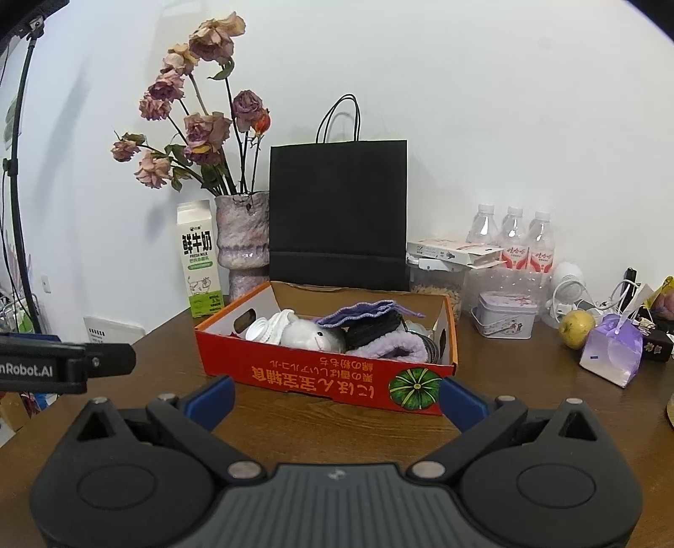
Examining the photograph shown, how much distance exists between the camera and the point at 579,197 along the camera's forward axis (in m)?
0.487

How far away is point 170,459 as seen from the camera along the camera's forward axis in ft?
0.175

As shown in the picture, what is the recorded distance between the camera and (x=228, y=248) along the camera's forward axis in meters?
0.578

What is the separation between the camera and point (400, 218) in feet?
1.610

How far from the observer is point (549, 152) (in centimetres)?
47.5

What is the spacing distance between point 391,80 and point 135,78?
0.763m

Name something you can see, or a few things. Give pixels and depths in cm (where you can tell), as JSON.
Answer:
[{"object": "purple carton", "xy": [613, 356]}, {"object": "purple cloth", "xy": [358, 312], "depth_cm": 34.9}, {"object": "tin", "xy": [506, 321], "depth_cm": 48.7}, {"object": "red cardboard box", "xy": [319, 380], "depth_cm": 35.2}, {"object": "white plush toy", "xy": [305, 335], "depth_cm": 34.7}, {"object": "yellow-green fruit", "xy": [576, 329], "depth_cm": 41.8}]

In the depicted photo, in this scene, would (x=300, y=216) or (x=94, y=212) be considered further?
(x=94, y=212)

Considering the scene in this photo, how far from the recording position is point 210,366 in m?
0.400

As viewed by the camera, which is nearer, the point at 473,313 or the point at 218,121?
the point at 218,121

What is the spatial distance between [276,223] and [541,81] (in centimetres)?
63.6

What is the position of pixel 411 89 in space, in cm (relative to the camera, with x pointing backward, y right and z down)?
(-50.6, 14.8, -43.0)

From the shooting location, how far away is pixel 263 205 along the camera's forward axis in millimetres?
565

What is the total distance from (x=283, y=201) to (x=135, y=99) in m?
0.664

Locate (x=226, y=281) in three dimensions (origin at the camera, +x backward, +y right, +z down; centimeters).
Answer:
(-69.3, -25.8, -5.2)

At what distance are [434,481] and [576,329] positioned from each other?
53.3 centimetres

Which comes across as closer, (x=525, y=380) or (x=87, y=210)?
(x=525, y=380)

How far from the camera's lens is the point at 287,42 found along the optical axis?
514 millimetres
